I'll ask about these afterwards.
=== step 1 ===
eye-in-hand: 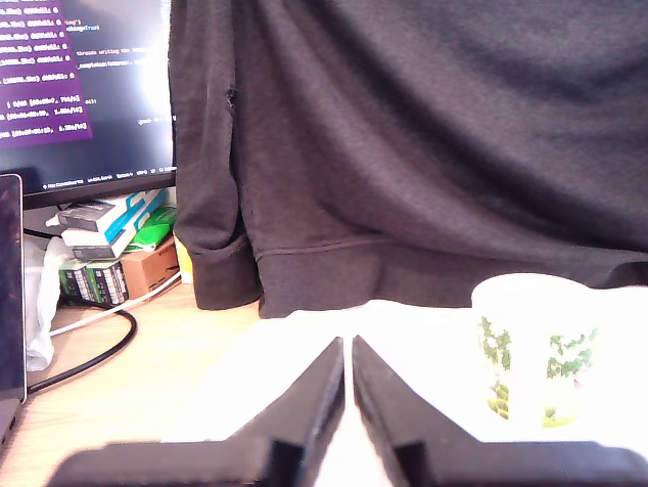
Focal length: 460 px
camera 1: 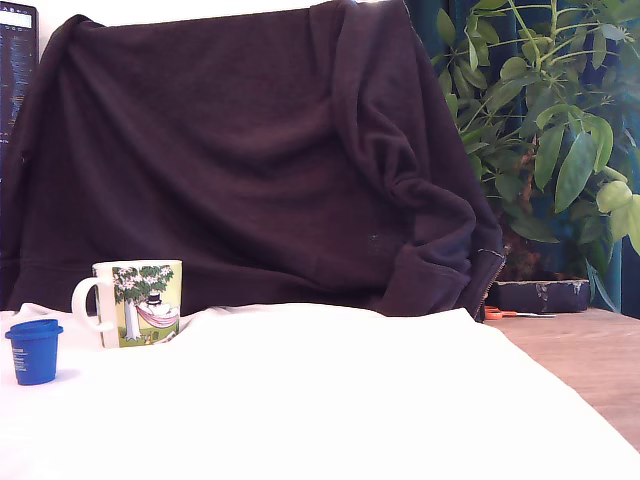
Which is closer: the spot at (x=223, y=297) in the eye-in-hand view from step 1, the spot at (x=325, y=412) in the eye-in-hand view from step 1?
the spot at (x=325, y=412) in the eye-in-hand view from step 1
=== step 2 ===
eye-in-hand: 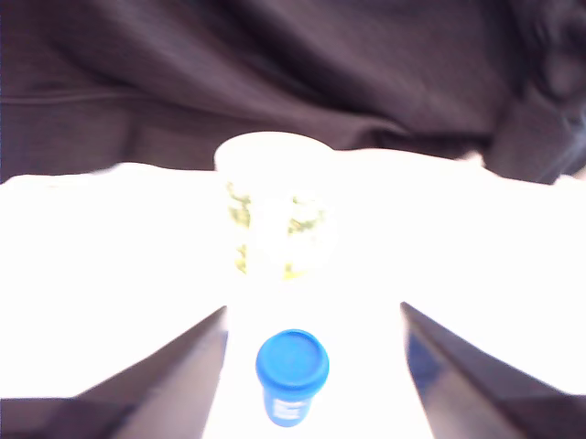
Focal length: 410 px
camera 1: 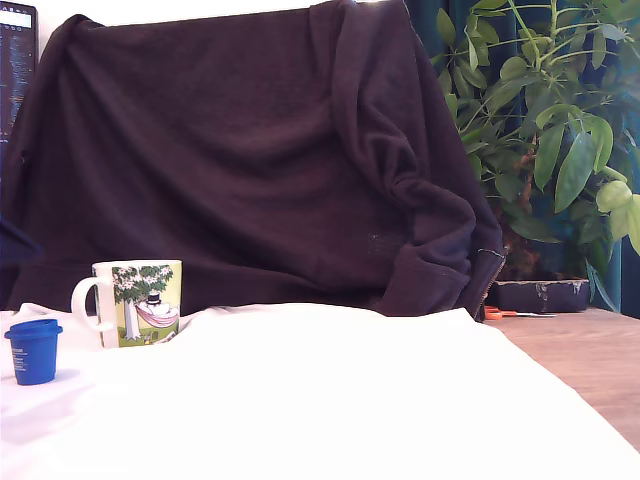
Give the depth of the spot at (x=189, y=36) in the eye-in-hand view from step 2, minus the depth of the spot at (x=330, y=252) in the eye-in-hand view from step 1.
-14.5 cm
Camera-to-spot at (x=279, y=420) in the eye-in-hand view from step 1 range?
8.6 cm
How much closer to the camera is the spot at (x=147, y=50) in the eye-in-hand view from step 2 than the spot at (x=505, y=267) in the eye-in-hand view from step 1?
12.3 cm
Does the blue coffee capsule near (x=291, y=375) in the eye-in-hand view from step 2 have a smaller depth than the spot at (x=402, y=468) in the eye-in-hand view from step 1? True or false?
false
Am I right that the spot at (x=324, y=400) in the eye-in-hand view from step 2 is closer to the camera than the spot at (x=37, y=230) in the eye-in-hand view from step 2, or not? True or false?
true
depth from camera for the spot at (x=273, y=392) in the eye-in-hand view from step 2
16.2 cm
